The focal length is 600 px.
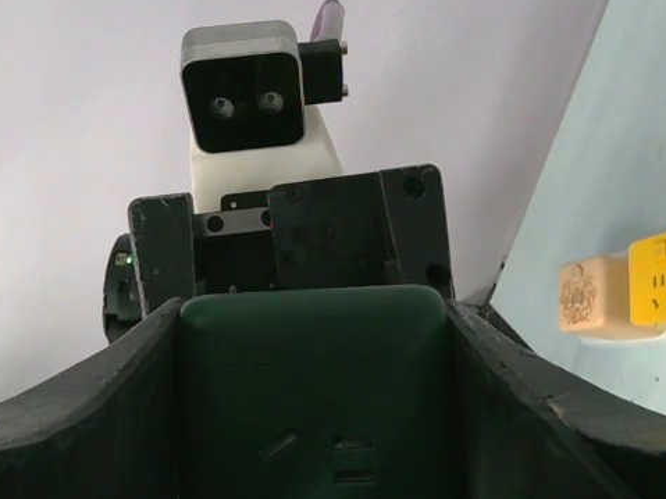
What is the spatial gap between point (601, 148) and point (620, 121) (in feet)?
0.11

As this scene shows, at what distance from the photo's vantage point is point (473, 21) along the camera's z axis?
0.72 metres

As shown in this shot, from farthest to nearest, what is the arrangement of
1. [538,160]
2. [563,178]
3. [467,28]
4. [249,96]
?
1. [538,160]
2. [467,28]
3. [563,178]
4. [249,96]

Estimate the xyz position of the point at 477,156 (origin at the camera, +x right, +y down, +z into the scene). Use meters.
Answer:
(0.187, -0.121, 0.778)

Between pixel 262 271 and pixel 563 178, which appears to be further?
pixel 563 178

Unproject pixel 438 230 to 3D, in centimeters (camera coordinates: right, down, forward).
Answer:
(3.6, -0.7, 20.3)

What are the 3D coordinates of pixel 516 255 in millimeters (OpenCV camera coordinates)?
(222, 7, 731)

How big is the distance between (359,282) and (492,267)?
2.155 feet

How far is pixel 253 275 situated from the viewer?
0.753ft

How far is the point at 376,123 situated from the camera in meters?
0.74

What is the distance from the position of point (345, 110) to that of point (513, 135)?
22.5cm

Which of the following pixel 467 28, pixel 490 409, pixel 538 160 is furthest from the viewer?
pixel 538 160

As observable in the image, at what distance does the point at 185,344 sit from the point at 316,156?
5.12 inches

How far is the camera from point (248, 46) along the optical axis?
20.7 centimetres

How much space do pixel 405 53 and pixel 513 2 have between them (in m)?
0.14

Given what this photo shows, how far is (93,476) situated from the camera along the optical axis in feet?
0.25

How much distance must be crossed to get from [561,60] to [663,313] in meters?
0.47

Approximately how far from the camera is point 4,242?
0.71 m

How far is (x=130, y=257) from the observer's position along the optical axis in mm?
289

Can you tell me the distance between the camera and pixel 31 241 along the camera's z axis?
71.8 cm

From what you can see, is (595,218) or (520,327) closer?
(595,218)

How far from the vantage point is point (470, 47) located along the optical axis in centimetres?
72.8

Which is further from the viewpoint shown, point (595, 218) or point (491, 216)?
point (491, 216)
